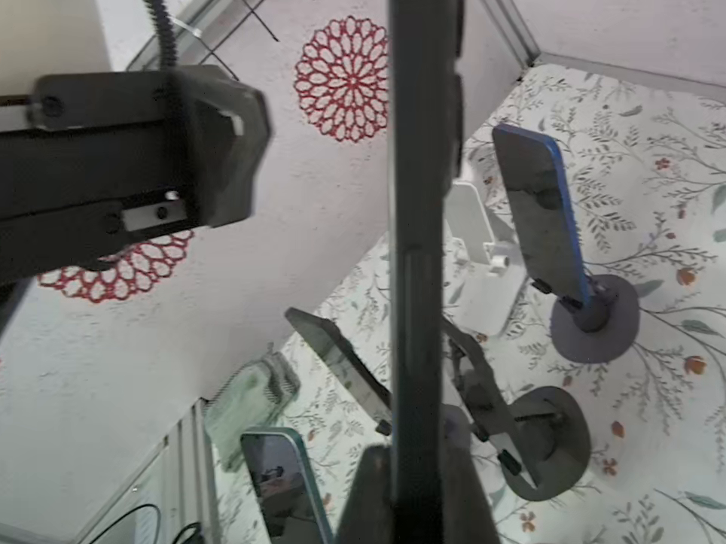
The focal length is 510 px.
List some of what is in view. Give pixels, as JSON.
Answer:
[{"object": "phone", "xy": [423, 220]}]

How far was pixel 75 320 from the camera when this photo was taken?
0.753 metres

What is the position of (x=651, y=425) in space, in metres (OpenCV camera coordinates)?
(0.221, 0.107, 0.383)

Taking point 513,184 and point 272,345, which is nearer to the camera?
point 513,184

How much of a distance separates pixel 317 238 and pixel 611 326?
0.480m

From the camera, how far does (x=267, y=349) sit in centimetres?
86.9

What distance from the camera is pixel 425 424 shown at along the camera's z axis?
2.93 inches

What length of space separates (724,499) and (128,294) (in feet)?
2.345

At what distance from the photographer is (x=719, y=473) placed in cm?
33.9

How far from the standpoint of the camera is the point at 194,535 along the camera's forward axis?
68.3 centimetres

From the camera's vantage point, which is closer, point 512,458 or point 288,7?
point 512,458

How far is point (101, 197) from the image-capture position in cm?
19.5

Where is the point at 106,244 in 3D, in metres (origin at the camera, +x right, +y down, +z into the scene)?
(-0.092, -0.011, 0.196)

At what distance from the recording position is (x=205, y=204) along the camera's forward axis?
222 millimetres

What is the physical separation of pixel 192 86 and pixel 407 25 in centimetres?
17.6

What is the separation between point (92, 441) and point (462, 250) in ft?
2.038

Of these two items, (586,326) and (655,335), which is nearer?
(655,335)

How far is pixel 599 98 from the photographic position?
1.939 feet
